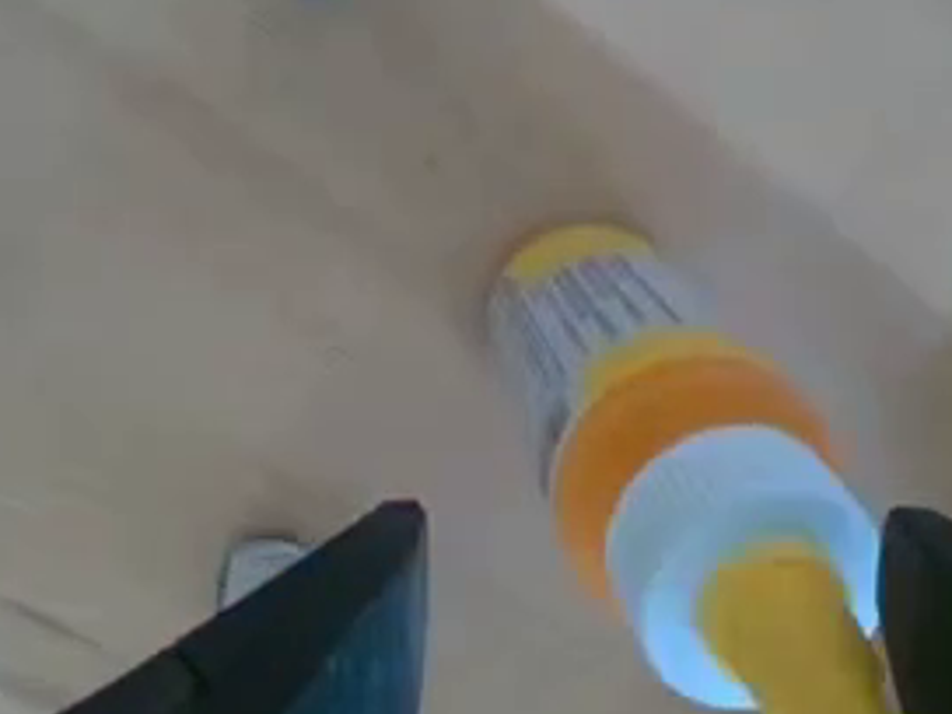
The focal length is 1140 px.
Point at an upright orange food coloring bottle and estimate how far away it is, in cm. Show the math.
Position in the image: (663, 446)
Edge pixels: (587, 586), (827, 449)
Span in pixels = √((827 - 587)² + (586 - 449)²) = 276 px
Actual span ≈ 3.1 cm
Distance = focal length × actual span / span in pixels = 1140 × 3.1 / 276 = 12.8 cm
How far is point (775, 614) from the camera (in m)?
0.10
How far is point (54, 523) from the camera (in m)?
0.20
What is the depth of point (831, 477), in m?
0.12
